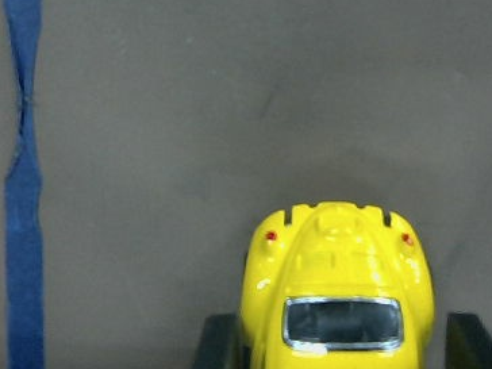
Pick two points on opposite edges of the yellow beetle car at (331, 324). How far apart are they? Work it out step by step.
Real span ~ 4.5 cm
Edge pixels: (242, 324), (431, 324)
Apparent span = 431 - 242 = 189 px
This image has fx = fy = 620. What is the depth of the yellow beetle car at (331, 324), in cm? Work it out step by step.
Depth = focal length * real span / apparent span = 620 * 4.5 / 189 = 14.8 cm
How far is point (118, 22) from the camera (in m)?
0.16
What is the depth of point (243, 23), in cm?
16.2
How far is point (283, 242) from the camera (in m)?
0.15
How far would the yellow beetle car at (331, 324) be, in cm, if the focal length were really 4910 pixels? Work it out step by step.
Depth = focal length * real span / apparent span = 4910 * 4.5 / 189 = 116.9 cm
